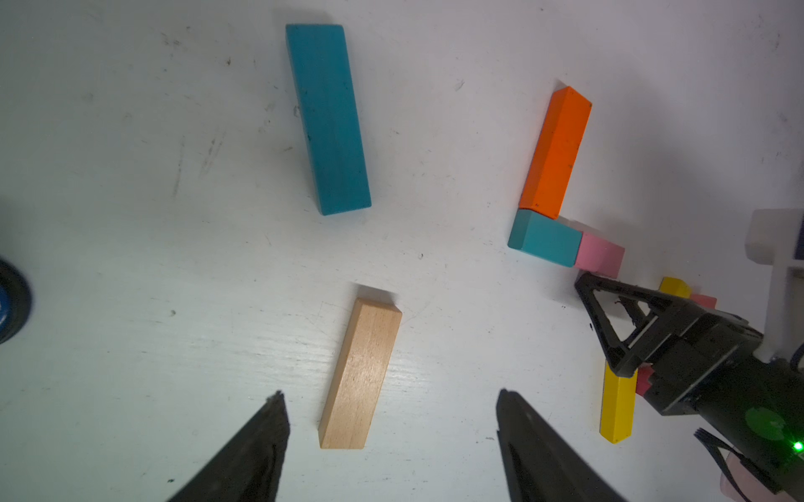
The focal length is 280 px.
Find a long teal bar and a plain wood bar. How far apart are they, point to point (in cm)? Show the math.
Long teal bar: pixel (328, 119), depth ≈ 14.9 cm
Plain wood bar: pixel (360, 373), depth ≈ 17.6 cm
Offset in the image plane ≈ 13.8 cm
Depth offset = 17.6 − 14.9 = 2.7 cm
Straight-line distance = √(offset in the image plane² + depth offset²) = √(13.8² + 2.7²) = 14.1 cm
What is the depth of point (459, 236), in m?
0.203
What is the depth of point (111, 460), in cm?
14.6
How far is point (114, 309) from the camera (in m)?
0.138
